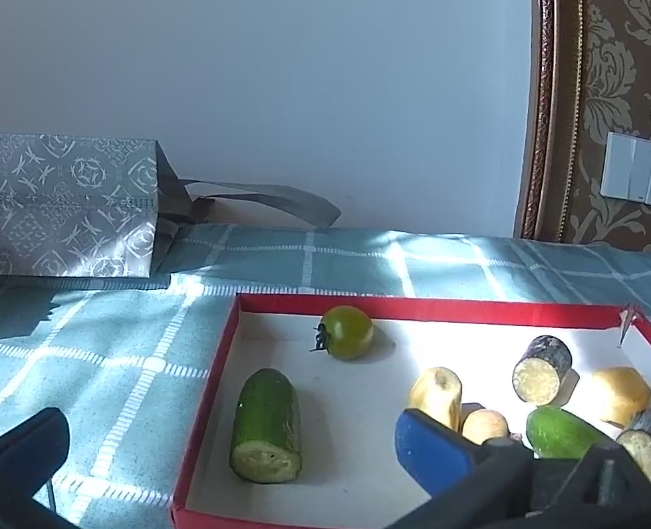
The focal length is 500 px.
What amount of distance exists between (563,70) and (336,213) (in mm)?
355

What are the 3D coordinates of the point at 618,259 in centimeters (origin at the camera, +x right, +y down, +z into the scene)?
(37.2, -1.1, 54.3)

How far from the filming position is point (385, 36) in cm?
61.6

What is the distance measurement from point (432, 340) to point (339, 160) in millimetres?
401

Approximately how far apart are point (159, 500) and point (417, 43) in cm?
61.9

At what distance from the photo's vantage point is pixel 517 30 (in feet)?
1.90

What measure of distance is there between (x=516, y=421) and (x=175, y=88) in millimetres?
590

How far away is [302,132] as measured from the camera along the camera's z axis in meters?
0.67

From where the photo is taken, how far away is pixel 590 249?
1.854ft

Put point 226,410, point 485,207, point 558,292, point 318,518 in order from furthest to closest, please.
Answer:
point 485,207, point 558,292, point 226,410, point 318,518

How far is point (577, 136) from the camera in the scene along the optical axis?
0.59 metres

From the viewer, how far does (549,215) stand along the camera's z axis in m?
0.62

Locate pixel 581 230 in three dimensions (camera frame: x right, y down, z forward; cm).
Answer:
(36.9, -5.1, 64.0)

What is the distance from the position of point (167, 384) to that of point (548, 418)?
224mm

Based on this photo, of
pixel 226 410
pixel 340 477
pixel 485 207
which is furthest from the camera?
pixel 485 207

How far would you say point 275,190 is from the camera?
1.661 feet

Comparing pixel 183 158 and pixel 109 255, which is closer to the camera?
pixel 109 255

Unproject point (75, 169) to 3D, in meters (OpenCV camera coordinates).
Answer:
(-0.208, -0.084, 0.376)

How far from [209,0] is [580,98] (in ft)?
1.66

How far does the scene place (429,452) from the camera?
0.394ft

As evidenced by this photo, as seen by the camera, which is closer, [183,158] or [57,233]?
[57,233]

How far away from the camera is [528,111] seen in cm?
57.9

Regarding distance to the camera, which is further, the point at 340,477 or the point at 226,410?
the point at 226,410
